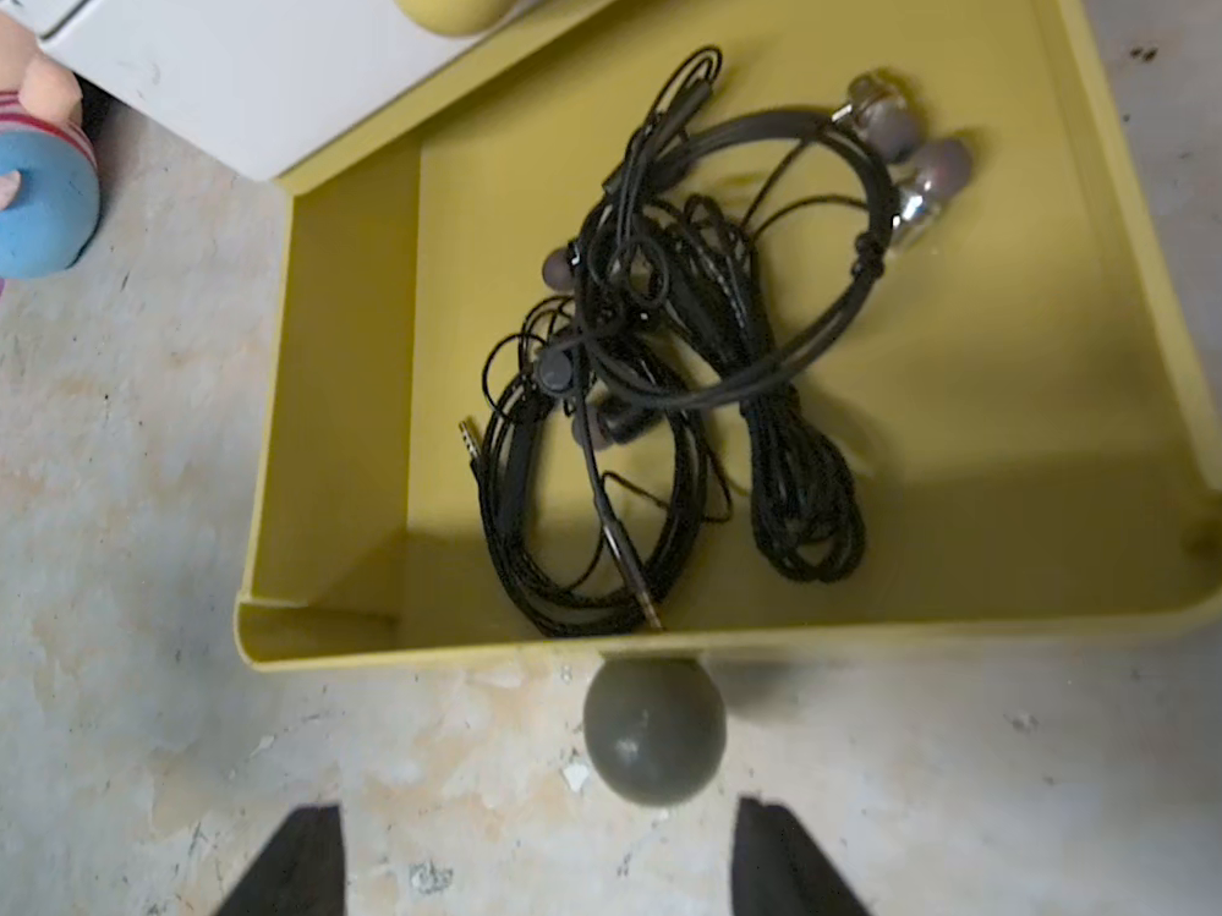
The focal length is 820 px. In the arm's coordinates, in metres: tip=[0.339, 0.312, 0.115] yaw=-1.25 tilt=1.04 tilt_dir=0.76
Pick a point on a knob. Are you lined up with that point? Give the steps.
Knob: at (653, 729)
Going straight down, the gripper lands at: (810, 827)
Offset right in the picture ≈ -0.014 m
Offset up in the picture ≈ 0.016 m
Picture right, in the arm's axes = (cos(yaw), sin(yaw)) = (cos(-1.25), sin(-1.25)) = (0.315, -0.949)
Picture up, in the arm's axes = (-sin(yaw), cos(yaw)) = (0.949, 0.315)
Move = offset right × picture right + offset up × picture up = -0.014 × (0.315, -0.949) + 0.016 × (0.949, 0.315) = (0.011, 0.018) m
Target = tip + move = (0.339, 0.312) + (0.011, 0.018) = (0.350, 0.330) m
Length of the move = √(0.011² + 0.018²) = 0.021 m
Lined up (within 0.02 m)? 0.021 ≥ 0.02, so no
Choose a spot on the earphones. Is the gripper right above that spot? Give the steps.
Earphones: at (674, 354)
Going straight down, the gripper lands at: (810, 827)
Offset right in the picture ≈ -0.018 m
Offset up in the picture ≈ 0.104 m
Picture right, in the arm's axes = (cos(yaw), sin(yaw)) = (cos(-1.25), sin(-1.25)) = (0.315, -0.949)
Picture up, in the arm's axes = (-sin(yaw), cos(yaw)) = (0.949, 0.315)
Move = offset right × picture right + offset up × picture up = -0.018 × (0.315, -0.949) + 0.104 × (0.949, 0.315) = (0.093, 0.050) m
Target = tip + move = (0.339, 0.312) + (0.093, 0.050) = (0.432, 0.362) m
Length of the move = √(0.093² + 0.050²) = 0.106 m
Lined up (within 0.02 m)? 0.106 ≥ 0.02, so no
